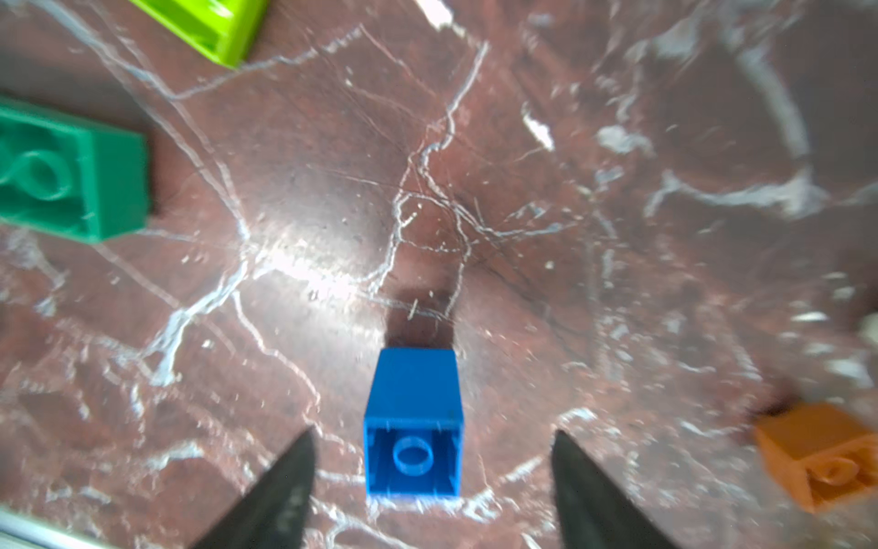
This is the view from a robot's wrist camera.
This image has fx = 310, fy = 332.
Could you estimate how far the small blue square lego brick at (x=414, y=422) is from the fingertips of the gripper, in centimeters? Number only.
0.9
